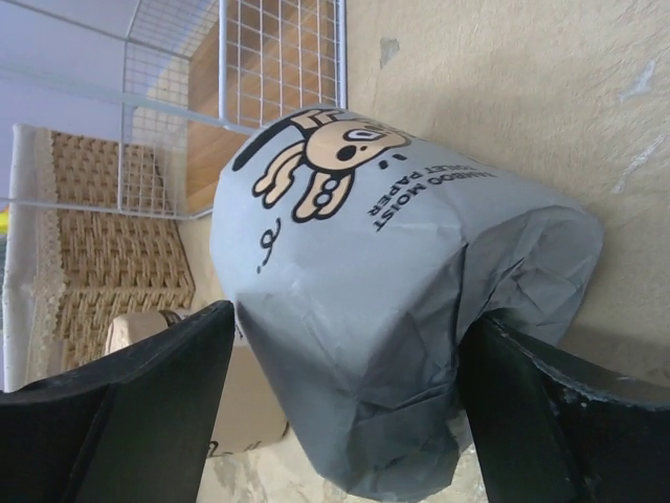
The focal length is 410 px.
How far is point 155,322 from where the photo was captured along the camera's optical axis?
0.882ft

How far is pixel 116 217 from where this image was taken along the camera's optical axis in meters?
0.52

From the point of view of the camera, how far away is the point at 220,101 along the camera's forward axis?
209 millimetres

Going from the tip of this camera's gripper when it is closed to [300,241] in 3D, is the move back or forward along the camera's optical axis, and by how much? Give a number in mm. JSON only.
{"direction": "back", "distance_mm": 32}

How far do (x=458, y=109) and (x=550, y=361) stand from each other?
0.458 feet

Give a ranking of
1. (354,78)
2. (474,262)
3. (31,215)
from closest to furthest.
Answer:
(474,262) < (354,78) < (31,215)

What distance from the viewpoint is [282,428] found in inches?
11.92

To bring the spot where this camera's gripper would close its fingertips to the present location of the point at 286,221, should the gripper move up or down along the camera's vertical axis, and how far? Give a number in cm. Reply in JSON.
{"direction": "up", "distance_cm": 2.9}

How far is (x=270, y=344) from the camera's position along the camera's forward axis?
0.407ft

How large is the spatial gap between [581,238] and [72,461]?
0.13m

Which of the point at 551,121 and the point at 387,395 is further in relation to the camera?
the point at 551,121

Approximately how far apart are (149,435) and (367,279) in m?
0.06

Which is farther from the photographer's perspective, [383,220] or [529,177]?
[529,177]

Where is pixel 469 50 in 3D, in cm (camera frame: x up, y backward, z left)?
(9.5, -18.7, -5.8)

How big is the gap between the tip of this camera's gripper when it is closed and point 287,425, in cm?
20.1

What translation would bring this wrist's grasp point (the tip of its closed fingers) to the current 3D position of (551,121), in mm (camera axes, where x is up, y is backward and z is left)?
(71, -8, -81)

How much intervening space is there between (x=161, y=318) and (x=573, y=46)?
0.886 ft

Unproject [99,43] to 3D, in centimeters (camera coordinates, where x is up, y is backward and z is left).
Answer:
(31.4, -59.7, 35.7)

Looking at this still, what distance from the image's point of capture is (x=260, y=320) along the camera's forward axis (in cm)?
12.6

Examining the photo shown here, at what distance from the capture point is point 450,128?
19.6 cm

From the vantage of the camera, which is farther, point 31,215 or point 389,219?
point 31,215

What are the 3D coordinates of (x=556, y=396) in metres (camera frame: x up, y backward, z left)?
(-0.025, -0.075, -0.039)

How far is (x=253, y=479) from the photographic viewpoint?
35.8 cm

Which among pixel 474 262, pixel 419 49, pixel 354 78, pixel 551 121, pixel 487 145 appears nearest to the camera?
pixel 474 262

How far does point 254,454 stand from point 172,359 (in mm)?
300

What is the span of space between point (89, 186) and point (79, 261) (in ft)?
0.51

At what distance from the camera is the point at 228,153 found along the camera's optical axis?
1.254 ft
